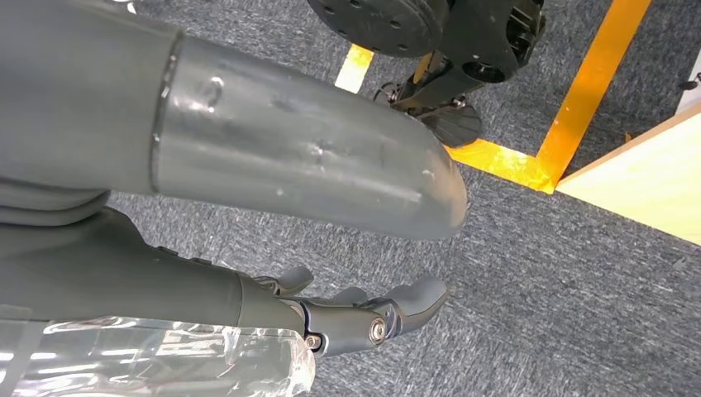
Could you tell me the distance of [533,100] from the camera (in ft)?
2.465

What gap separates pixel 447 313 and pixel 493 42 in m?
0.578

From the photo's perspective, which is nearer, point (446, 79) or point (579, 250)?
point (446, 79)

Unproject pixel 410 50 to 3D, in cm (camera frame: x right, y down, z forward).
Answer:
(5.2, -13.0, 30.4)

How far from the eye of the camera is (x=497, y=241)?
2.436ft

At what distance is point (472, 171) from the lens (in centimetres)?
77.2

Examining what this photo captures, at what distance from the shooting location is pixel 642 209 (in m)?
0.596

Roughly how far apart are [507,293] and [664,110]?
46.9 cm

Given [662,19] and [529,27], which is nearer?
[529,27]

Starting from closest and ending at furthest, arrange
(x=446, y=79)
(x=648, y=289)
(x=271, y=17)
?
(x=446, y=79), (x=648, y=289), (x=271, y=17)

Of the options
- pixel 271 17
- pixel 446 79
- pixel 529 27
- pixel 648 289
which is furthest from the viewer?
pixel 271 17

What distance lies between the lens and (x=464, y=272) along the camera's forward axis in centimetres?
75.6

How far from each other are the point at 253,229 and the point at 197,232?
0.570 ft

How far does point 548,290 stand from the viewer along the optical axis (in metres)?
0.706

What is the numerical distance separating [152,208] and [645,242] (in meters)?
1.178

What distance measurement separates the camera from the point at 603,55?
2.379 feet

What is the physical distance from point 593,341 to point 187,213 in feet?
3.250

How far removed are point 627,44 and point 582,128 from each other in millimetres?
193

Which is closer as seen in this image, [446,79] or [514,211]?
[446,79]

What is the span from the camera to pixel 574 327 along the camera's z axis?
0.688m

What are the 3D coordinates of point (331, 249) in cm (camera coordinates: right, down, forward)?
(-4.3, 11.0, 85.0)

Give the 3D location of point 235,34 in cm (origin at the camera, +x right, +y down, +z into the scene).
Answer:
(-31.3, -46.3, 97.1)

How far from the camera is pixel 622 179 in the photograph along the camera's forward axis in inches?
19.98
